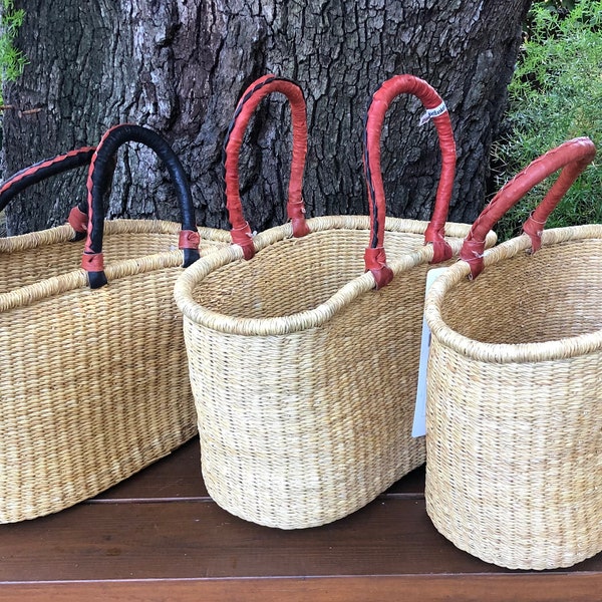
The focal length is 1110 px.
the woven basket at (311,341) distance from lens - 101 centimetres.
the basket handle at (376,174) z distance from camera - 106 centimetres.
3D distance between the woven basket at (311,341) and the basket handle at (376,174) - 17 centimetres.
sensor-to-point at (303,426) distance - 105 centimetres.
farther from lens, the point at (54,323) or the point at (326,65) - The point at (326,65).
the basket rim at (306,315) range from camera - 99 centimetres.
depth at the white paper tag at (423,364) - 112 centimetres.
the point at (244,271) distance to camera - 116 centimetres.
